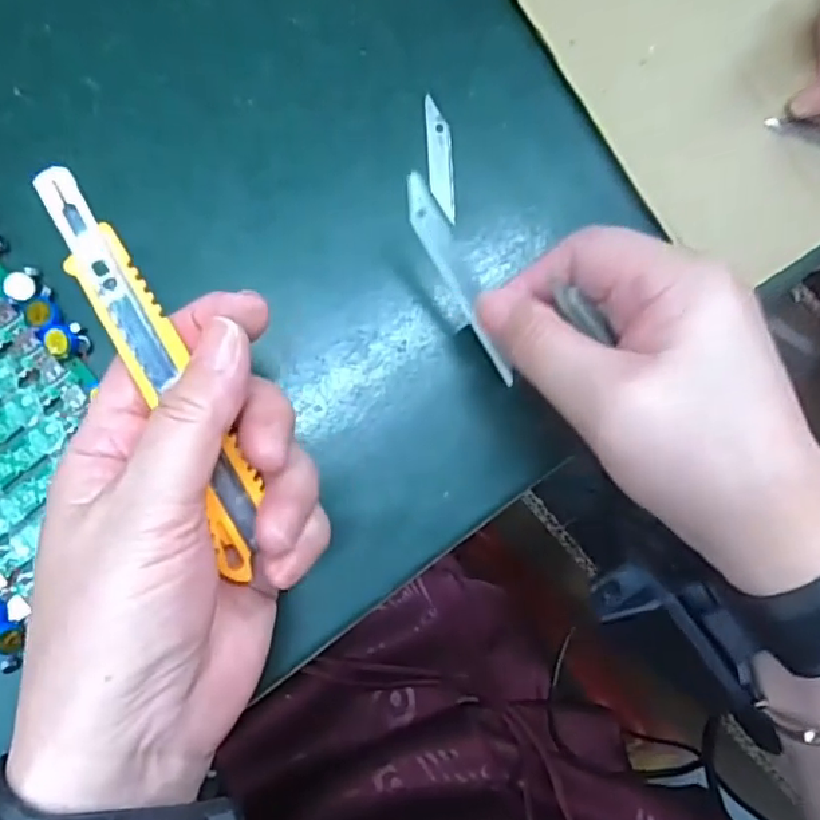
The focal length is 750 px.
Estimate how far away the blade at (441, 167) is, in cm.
29.8
